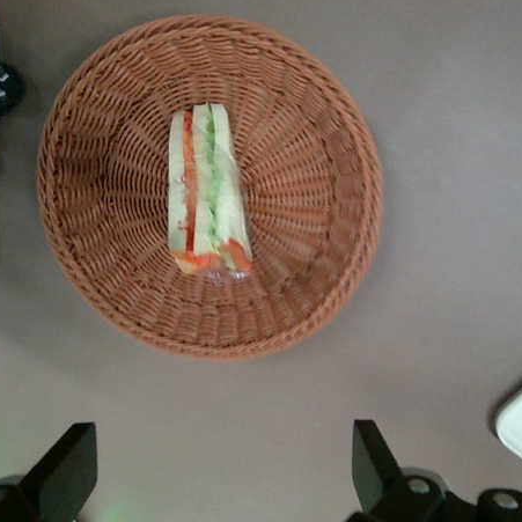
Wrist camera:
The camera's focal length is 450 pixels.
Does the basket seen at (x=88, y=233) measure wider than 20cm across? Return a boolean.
true
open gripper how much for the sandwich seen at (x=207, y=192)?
5.7cm
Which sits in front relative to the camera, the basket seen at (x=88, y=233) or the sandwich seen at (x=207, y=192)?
the sandwich
